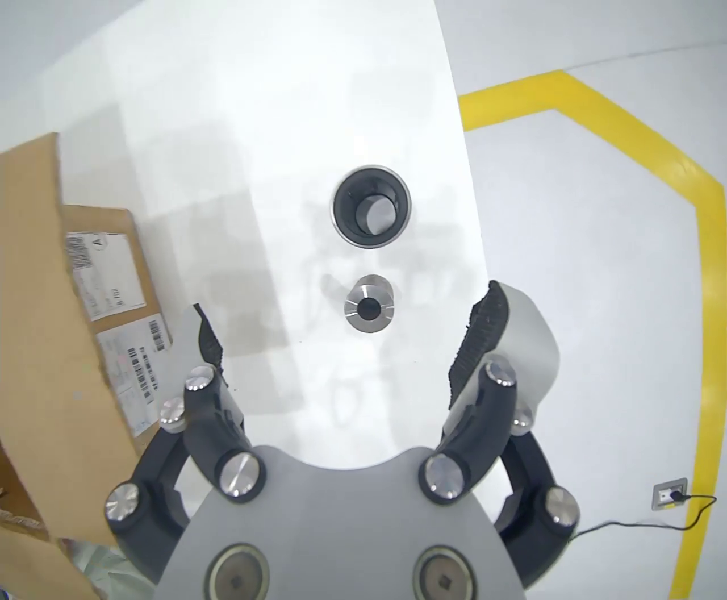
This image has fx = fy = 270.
please estimate depth for the cylinders at (369, 309)
No need to be exact. -> About 203 mm
Please verify whether the lens is less than 200 mm from point (334, 388). (yes/no) -> No
From where this photo was taken, how far away is point (86, 155)? No need to be exact. -> About 273 mm
From where the camera sits, does point (577, 104) lie nearer than point (340, 320)? (yes/no) -> No
What's the depth of point (229, 320) in this frame? No need to be exact. -> About 281 mm
Find the distance between point (356, 490) and the camera. No need to be exact. -> About 55 mm
For this image, determine the depth of point (121, 292). No need to be exact. -> About 245 mm
Estimate how far point (577, 104) lies from the cylinders at (369, 309) in the physical scene. No need to be exact. -> About 926 mm
